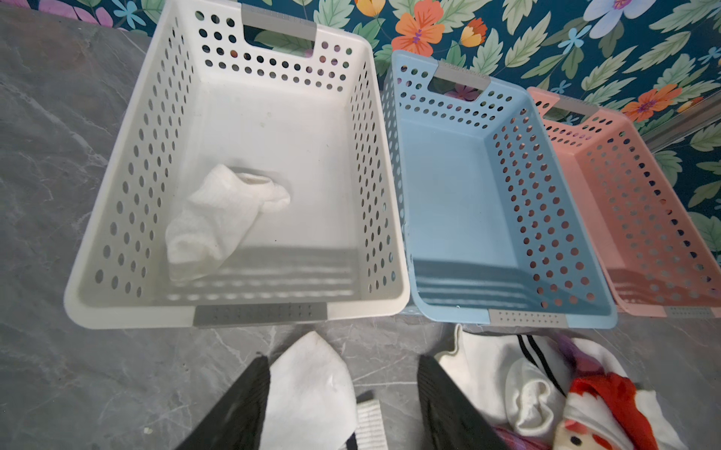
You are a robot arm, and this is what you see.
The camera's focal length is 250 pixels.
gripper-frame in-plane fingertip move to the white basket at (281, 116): left 8 centimeters, up 6 centimeters
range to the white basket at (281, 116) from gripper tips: 30 centimeters
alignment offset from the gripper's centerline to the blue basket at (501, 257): right 20 centimeters, down 9 centimeters
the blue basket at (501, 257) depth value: 33 centimeters
